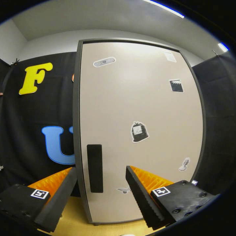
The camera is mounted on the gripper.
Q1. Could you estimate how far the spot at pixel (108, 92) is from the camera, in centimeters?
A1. Somewhere near 23.6 cm.

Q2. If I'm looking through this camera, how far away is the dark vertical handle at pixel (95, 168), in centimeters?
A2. Somewhere near 20.8 cm.

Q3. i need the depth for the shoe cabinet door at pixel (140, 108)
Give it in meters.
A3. 0.240 m or so.

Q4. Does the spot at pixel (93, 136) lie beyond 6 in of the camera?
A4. yes

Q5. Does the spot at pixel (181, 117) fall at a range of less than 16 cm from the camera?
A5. no

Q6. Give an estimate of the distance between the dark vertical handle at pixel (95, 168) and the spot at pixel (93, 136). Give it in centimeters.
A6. About 8.4 cm.

